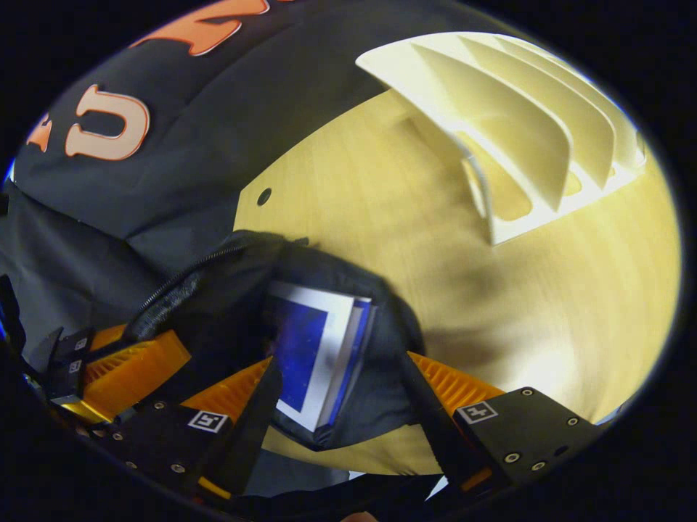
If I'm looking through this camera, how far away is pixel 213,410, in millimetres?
~72mm
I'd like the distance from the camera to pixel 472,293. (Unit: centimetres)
~21.3cm
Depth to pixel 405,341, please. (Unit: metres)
~0.223m
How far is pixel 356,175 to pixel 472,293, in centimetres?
~27.6cm
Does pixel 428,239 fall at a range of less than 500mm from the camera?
Yes
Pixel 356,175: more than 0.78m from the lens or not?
No
